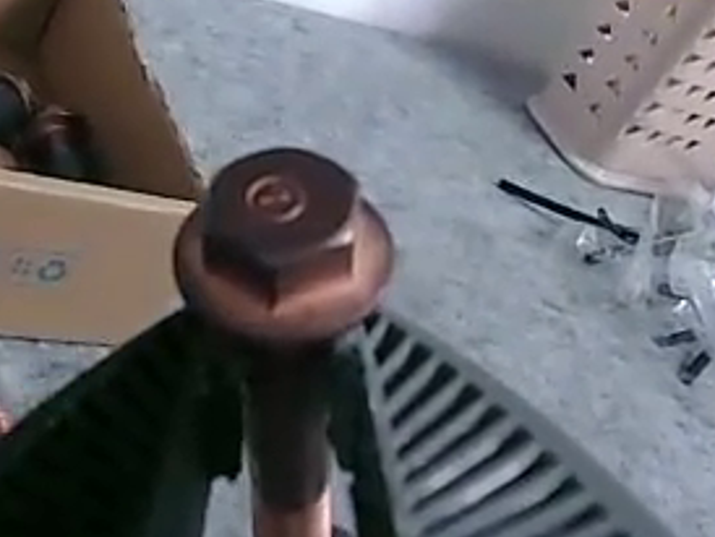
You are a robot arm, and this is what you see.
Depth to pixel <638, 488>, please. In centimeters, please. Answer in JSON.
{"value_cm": 41.0}
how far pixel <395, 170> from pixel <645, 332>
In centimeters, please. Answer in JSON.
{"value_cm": 12.6}
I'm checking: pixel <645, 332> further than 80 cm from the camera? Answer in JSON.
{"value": false}
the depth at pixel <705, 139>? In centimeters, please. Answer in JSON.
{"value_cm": 62.9}
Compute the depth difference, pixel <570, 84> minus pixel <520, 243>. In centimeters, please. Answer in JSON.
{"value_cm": 11.9}
